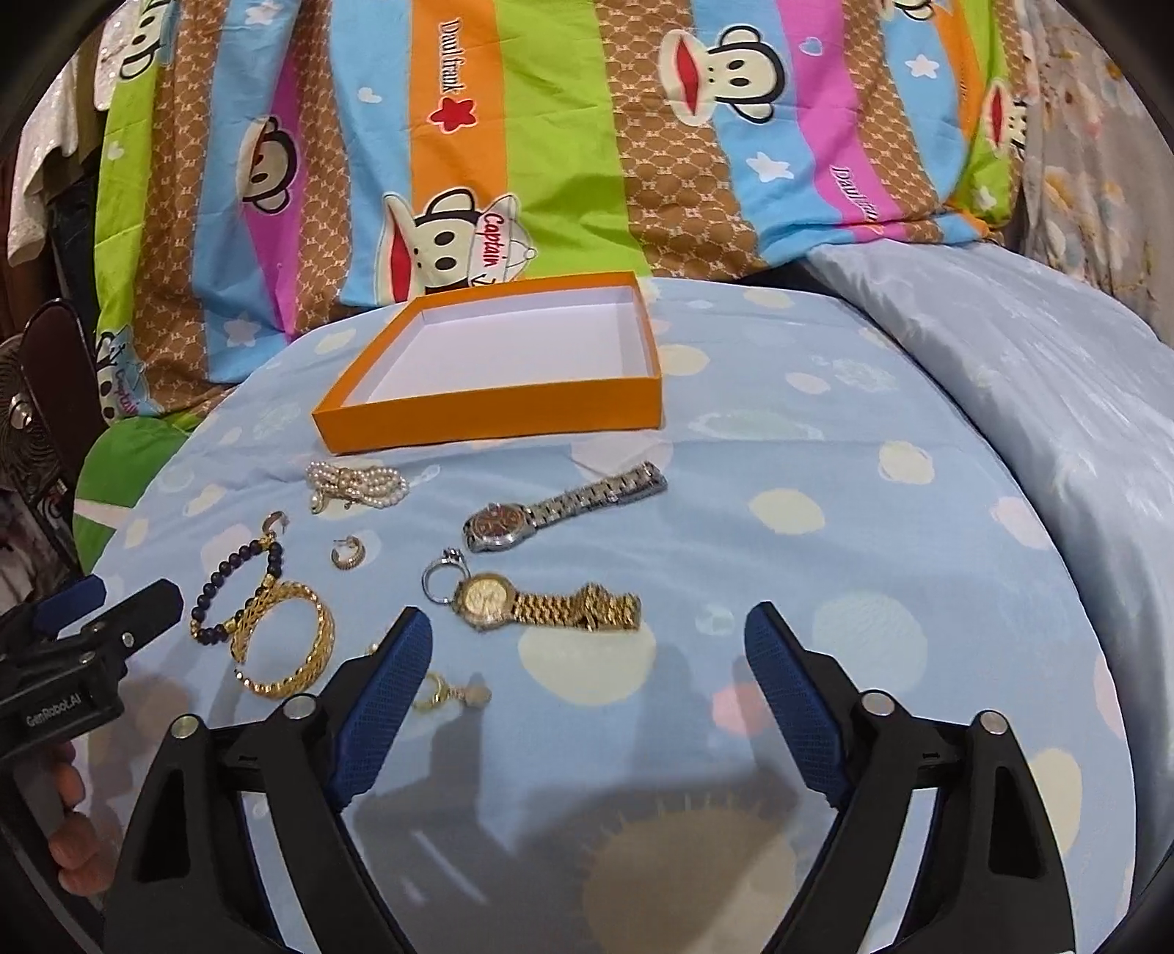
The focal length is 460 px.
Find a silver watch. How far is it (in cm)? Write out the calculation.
Position in the image: (566, 507)
Edge pixels: (463, 537), (666, 481)
Apparent size = sqrt((666 - 463)**2 + (537 - 481)**2) = 211 px
Real size ~ 9.5 cm
Distance = focal length * real size / apparent size = 460 * 9.5 / 211 = 20.7 cm
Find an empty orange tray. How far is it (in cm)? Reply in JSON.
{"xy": [500, 419], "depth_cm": 24.0}
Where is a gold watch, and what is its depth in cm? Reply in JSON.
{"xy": [547, 606], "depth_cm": 16.6}
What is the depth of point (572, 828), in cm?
10.8
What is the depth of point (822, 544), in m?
0.174
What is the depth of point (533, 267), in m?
0.513
